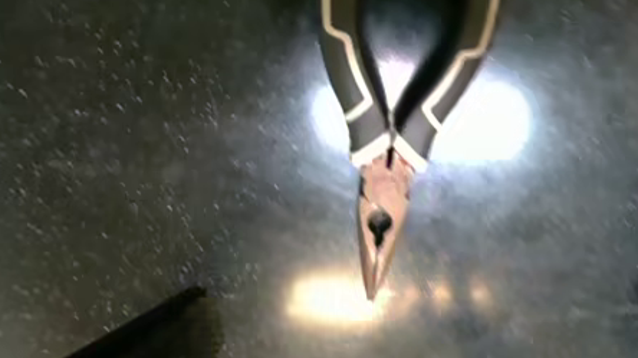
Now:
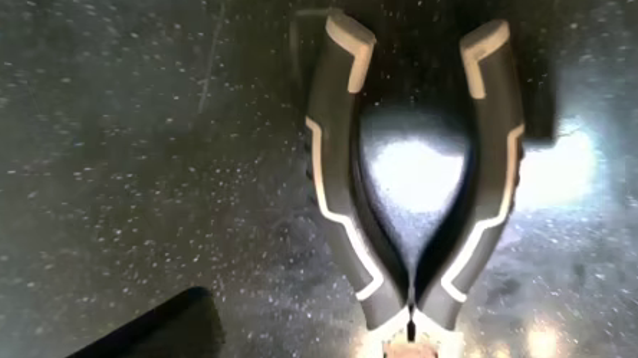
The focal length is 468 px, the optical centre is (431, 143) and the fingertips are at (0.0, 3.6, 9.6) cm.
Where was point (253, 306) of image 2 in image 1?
[242, 133]
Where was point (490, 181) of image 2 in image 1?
[474, 16]
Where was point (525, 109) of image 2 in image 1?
out of view
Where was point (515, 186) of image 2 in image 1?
[495, 25]
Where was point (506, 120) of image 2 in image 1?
out of view
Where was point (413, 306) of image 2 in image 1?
[394, 132]
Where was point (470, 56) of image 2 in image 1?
out of view
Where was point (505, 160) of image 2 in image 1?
out of view
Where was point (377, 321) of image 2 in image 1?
[360, 143]
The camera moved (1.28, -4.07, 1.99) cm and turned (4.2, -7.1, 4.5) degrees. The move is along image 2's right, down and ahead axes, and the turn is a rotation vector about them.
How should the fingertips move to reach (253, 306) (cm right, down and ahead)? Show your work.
Same point in image 1: (242, 133)
Lens distortion: small
Corrected for the turn = (242, 133) rotated by (-4.2, 7.1, -4.5) degrees = (307, 179)
Disparity in y = 179 - 306 = -127 px
Pixels from centre = 179 - 143 = 36 px
Depth = (focal length · move down - pixels from centre · move ahead) / disparity = (468 · (-4.07) - 36 · 1.99) / (-127) = (-1904.76 - 71.64) / (-127) = -1976.4 / (-127) = 15.6 cm
Right of the camera = (x - centre x) · depth / focal length = (253 - 431) · 15.6 / 468 = -5.9 cm
Down from the camera = (y - centre y) · depth / focal length = (306 - 143) · 15.6 / 468 = 5.4 cm
Offset = (right, down, depth) - fingertips = (-5.9, 5.4, 15.6) - (0.0, 3.6, 9.6) = (-5.9, 1.8, 6.0) cm
If I closed now, would that point be between the fingertips? no
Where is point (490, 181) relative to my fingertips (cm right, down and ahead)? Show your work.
Same point in image 1: (474, 16)
Lens distortion: small
Corrected for the turn = (474, 16) rotated by (-4.2, 7.1, -4.5) degrees = (523, 45)
Disparity in y = 45 - 181 = -136 px
Pixels from centre = 45 - 143 = -98 px
Depth = (focal length · move down - pixels from centre · move ahead) / disparity = (468 · (-4.07) - (-98) · 1.99) / (-136) = (-1904.76 - (-195.02)) / (-136) = -1709.74 / (-136) = 12.6 cm
Right of the camera = (x - centre x) · depth / focal length = (490 - 431) · 12.6 / 468 = 1.6 cm
Down from the camera = (y - centre y) · depth / focal length = (181 - 143) · 12.6 / 468 = 1.0 cm
Offset = (right, down, depth) - fingertips = (1.6, 1.0, 12.6) - (0.0, 3.6, 9.6) = (1.6, -2.6, 3.0) cm
If I closed now, would that point be between the fingertips? no
